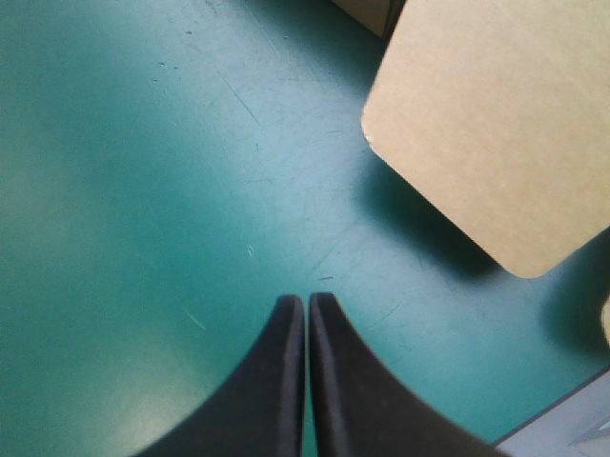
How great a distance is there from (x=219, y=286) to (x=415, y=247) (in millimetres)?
126

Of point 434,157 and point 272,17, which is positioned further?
point 272,17

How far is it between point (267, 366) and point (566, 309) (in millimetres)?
259

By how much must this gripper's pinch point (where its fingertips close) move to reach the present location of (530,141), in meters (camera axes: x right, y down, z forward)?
(0.084, -0.055, 0.058)

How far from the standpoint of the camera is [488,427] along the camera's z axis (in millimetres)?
273

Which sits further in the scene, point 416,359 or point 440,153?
point 416,359

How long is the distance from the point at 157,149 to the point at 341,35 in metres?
0.150

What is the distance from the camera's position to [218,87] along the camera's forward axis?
329mm

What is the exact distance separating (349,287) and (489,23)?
0.177m

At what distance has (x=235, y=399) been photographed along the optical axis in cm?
7.3

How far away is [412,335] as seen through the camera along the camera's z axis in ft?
0.937

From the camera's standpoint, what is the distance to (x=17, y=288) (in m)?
0.311

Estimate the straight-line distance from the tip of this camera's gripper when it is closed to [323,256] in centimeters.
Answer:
18.0

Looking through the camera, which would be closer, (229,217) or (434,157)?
(434,157)

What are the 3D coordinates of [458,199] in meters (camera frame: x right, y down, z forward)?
(0.071, -0.003, 0.213)

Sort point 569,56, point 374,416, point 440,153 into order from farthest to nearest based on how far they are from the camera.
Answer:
point 440,153 > point 569,56 > point 374,416

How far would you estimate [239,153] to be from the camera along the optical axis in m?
0.318

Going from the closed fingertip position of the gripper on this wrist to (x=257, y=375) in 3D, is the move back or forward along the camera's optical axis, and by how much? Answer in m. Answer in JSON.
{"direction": "back", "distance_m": 0.040}

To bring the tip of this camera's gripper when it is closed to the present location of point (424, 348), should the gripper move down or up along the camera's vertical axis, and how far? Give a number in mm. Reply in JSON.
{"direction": "down", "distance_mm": 55}

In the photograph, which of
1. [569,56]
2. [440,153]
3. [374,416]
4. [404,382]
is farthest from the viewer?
[404,382]

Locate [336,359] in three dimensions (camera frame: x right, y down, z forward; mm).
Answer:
(6, 28, 85)

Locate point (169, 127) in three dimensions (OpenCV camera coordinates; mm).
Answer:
(-91, -54, 325)

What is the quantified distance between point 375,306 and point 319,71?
0.162 m

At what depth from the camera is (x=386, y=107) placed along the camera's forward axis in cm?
21.2

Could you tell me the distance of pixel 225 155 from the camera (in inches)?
12.52

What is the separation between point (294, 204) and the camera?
308 millimetres

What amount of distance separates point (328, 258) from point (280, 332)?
0.205m
